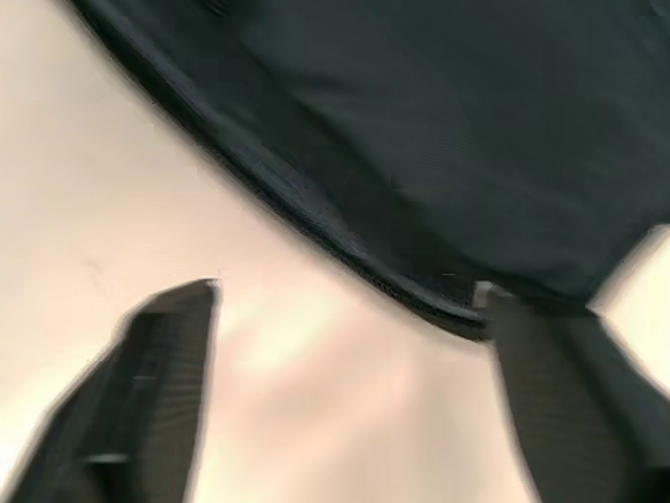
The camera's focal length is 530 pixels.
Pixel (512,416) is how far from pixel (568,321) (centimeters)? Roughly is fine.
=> approx. 2 centimeters
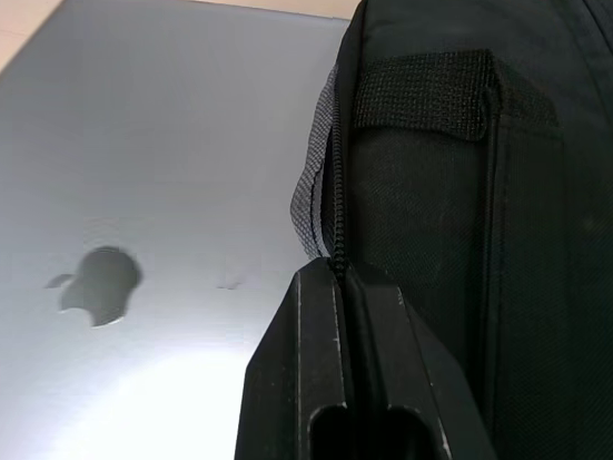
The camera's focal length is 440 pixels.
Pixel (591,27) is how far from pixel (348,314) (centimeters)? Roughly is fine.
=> approx. 17 centimeters
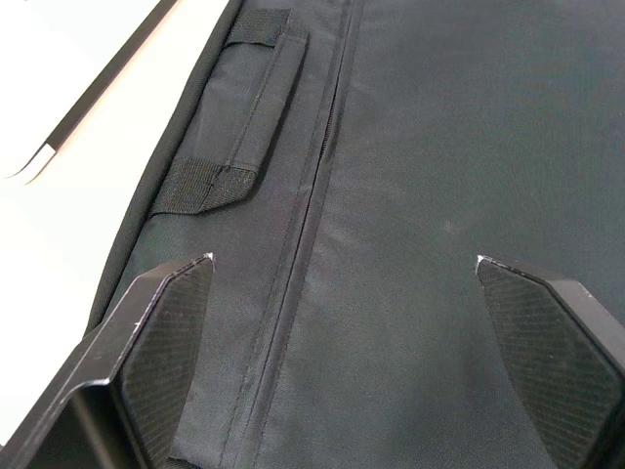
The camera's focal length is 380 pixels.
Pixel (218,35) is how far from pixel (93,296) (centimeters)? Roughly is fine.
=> approx. 21 centimeters
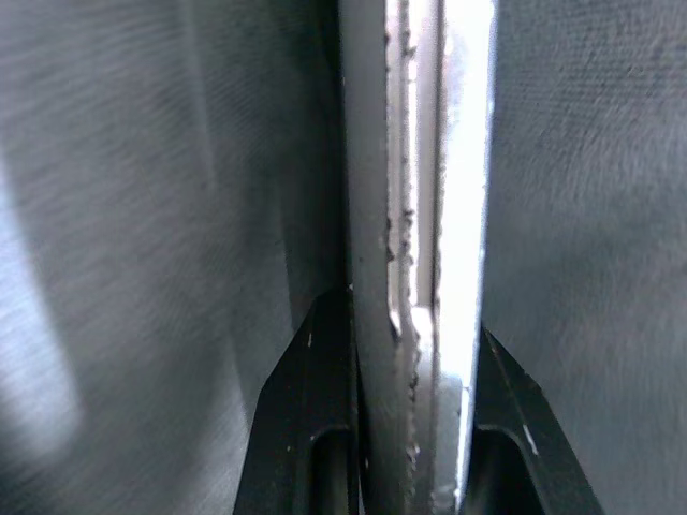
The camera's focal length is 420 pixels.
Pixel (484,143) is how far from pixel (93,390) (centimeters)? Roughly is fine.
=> approx. 8 centimeters
